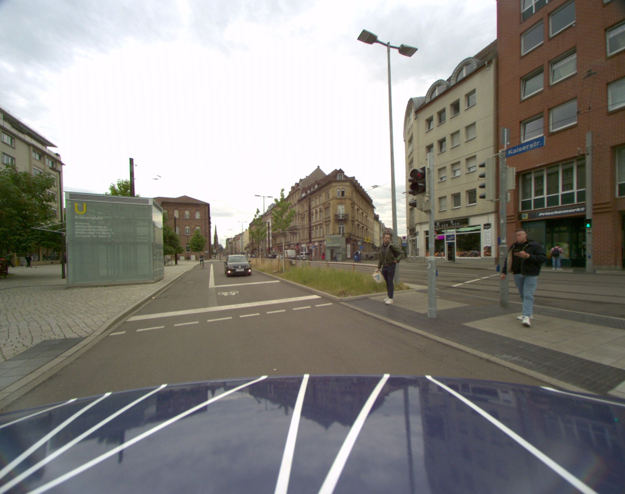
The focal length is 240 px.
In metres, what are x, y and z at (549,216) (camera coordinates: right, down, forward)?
(16.78, -2.16, 17.35)

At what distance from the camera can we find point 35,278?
1649 cm

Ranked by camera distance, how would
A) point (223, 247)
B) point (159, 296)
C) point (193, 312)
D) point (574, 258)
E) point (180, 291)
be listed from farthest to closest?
point (223, 247)
point (574, 258)
point (180, 291)
point (159, 296)
point (193, 312)

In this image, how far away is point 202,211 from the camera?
6980cm

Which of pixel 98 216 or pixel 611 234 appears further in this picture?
pixel 611 234

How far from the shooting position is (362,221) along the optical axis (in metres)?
60.0

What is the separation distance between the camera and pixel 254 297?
8730mm

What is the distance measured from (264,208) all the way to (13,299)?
22.5 meters

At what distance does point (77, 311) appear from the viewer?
6.96 metres

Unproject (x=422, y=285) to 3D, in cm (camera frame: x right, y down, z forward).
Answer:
(502, 175, 1089)

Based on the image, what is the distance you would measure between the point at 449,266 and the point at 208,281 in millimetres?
19384

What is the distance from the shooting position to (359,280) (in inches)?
354

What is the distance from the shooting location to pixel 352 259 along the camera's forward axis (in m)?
43.6

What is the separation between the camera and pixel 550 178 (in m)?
20.3

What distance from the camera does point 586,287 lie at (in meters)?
9.64

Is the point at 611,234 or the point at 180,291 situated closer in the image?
the point at 180,291

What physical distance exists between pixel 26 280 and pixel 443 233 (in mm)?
37252

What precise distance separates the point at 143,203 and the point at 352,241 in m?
38.6

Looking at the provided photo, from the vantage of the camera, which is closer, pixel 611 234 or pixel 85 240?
pixel 85 240

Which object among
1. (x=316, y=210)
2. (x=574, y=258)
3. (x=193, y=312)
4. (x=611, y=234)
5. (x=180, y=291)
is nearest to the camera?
(x=193, y=312)

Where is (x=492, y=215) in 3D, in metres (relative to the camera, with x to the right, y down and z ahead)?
(15.08, -2.57, 20.38)

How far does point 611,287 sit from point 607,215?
28.4 feet

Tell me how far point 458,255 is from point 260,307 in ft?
73.9
